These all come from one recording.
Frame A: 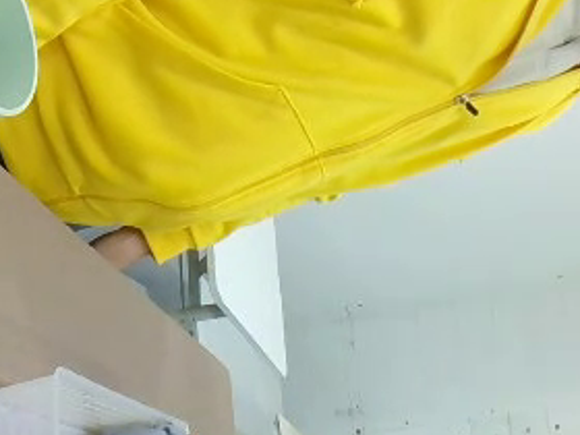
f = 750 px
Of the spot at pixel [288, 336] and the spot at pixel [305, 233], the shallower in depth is the spot at pixel [305, 233].
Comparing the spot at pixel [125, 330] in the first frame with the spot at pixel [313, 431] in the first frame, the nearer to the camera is the spot at pixel [125, 330] in the first frame.
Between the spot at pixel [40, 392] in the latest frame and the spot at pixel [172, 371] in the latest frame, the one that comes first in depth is the spot at pixel [40, 392] in the latest frame.
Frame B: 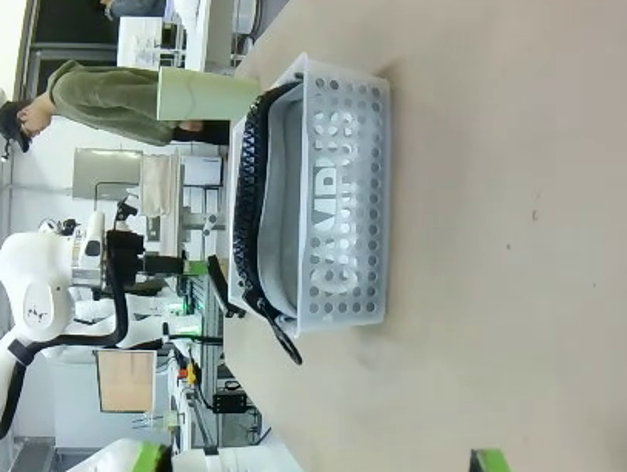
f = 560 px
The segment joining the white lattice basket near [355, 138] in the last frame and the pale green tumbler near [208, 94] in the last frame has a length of 0.5 m.
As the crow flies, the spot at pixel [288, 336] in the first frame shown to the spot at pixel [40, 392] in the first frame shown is 3.1 m.
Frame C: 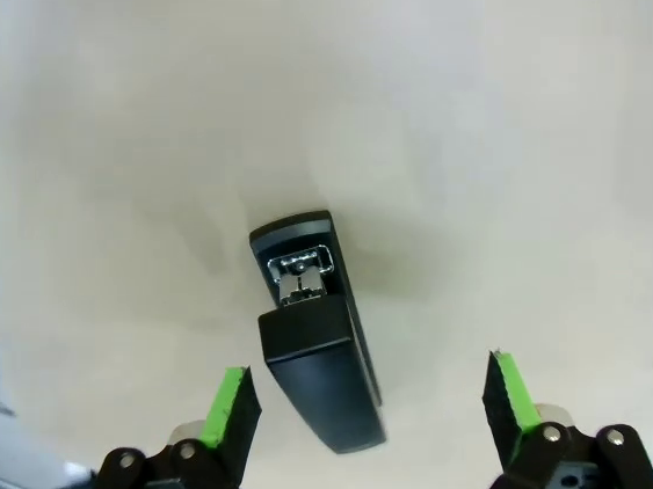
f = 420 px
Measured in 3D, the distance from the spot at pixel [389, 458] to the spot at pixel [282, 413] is 0.1 m.
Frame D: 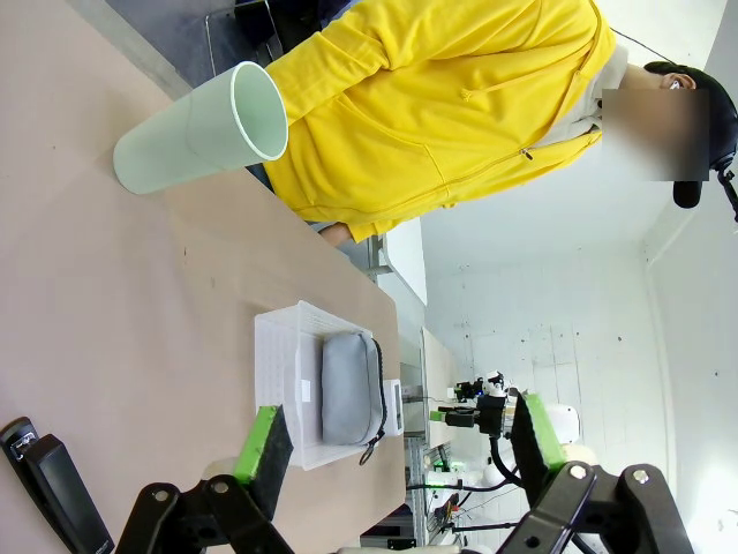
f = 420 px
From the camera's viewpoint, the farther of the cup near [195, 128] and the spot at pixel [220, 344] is the spot at pixel [220, 344].
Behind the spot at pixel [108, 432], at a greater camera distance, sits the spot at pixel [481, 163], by 0.4 m.
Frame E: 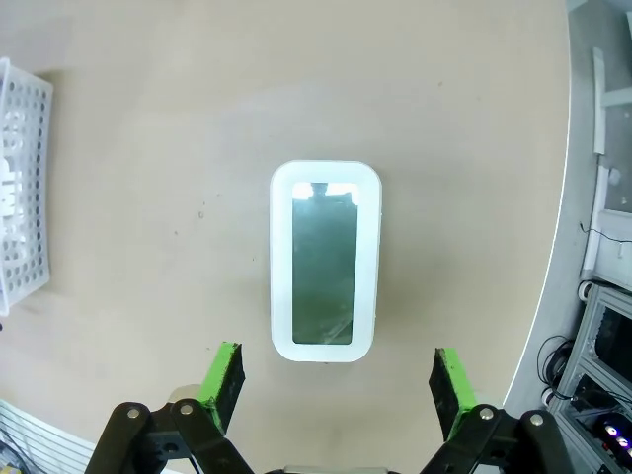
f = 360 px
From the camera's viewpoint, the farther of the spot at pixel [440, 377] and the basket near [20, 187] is the basket near [20, 187].
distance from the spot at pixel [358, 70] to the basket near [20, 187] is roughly 0.3 m
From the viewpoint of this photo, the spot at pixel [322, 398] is 0.3 m away.
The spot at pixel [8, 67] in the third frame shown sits 0.1 m from the camera.
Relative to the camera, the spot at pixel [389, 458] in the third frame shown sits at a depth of 0.3 m.
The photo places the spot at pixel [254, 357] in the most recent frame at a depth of 0.3 m.
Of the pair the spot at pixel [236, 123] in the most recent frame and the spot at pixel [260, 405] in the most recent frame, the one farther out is the spot at pixel [260, 405] in the most recent frame.
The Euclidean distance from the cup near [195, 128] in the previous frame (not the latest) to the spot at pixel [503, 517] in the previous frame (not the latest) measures 3.3 m.
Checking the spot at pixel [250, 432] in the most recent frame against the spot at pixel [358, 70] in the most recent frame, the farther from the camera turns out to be the spot at pixel [250, 432] in the most recent frame.
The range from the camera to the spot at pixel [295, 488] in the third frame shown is 0.3 m.
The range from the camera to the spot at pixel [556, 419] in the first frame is 3.1 m.
